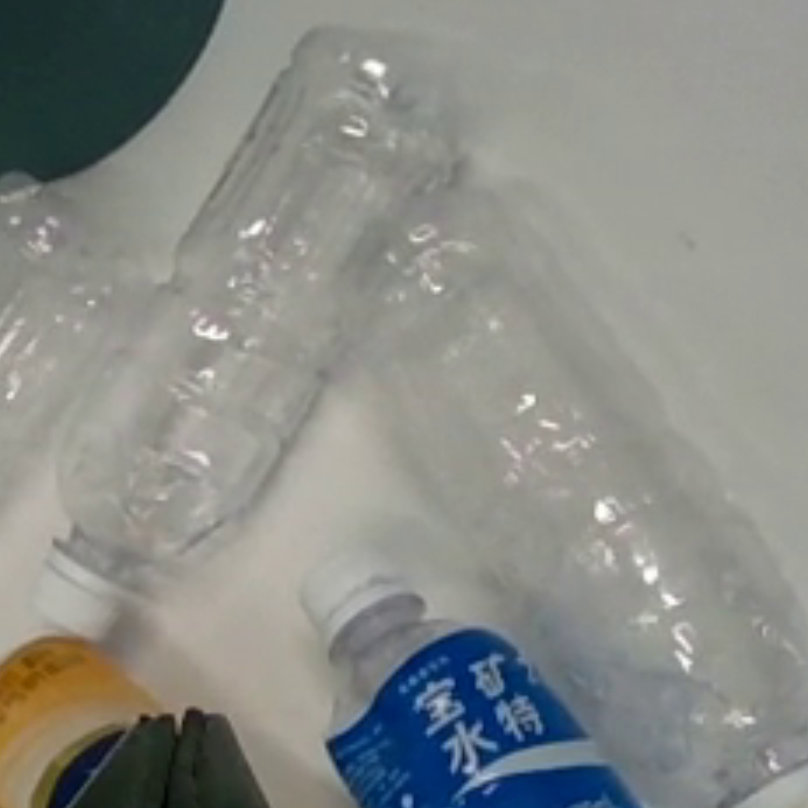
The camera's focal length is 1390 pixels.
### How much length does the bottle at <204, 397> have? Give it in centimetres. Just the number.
20.7

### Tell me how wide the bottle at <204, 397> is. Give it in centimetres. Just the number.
6.3

